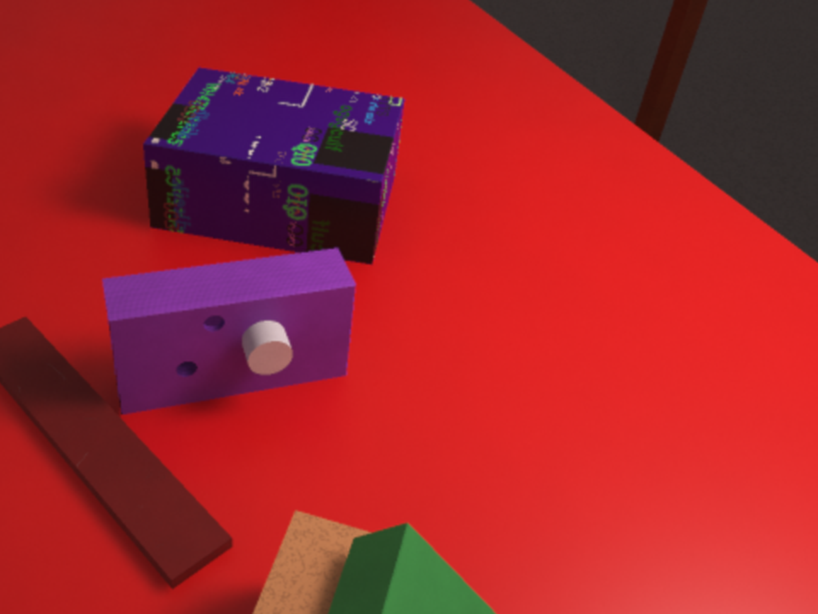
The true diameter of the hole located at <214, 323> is 1.1 centimetres.
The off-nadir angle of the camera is 50 deg.
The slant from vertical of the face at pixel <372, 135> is 90 deg.
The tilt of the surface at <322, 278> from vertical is 90 deg.
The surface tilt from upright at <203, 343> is 0 deg.
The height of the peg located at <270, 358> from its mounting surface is 1.5 centimetres.
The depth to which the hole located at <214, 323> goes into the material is 0.4 centimetres.
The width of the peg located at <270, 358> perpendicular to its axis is 2.3 centimetres.
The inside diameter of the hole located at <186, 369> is 1.1 centimetres.
